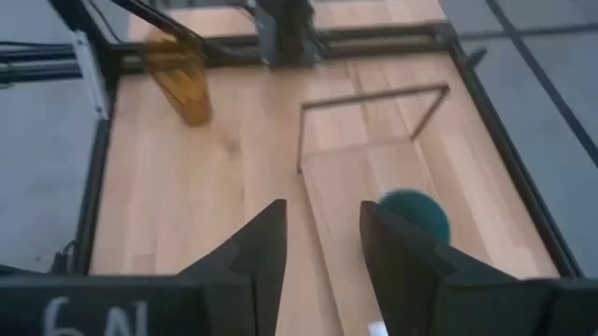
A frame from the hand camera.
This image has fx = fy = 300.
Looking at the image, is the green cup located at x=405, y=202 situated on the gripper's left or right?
right
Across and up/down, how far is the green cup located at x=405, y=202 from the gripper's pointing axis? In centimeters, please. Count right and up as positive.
11.5, -10.6
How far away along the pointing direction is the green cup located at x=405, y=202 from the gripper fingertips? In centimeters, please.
22.4
